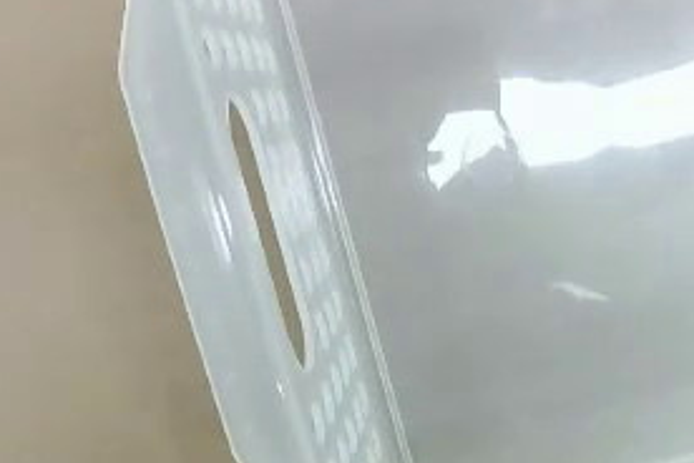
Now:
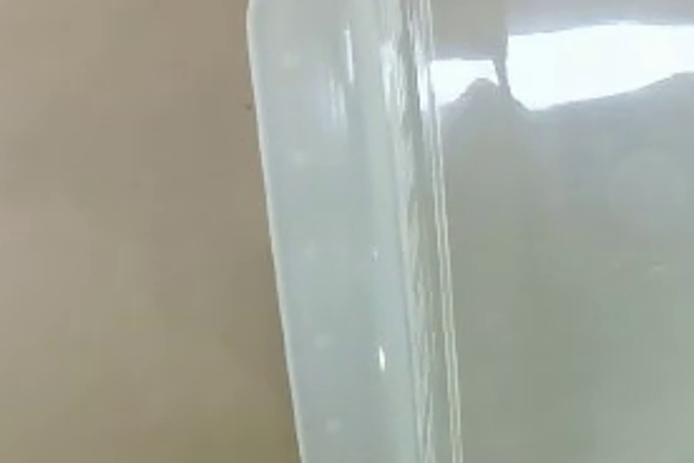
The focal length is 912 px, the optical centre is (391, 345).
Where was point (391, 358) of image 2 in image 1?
moved
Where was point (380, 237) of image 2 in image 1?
moved
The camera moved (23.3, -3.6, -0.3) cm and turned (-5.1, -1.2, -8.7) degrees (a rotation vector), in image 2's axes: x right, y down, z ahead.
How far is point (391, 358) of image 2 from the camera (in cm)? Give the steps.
Same point in image 1: it moved, so can't triangulate
Depth by eye ≈ 10.1 cm
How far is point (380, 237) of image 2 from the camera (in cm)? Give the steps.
Same point in image 1: it moved, so can't triangulate
Depth by eye ≈ 9.8 cm
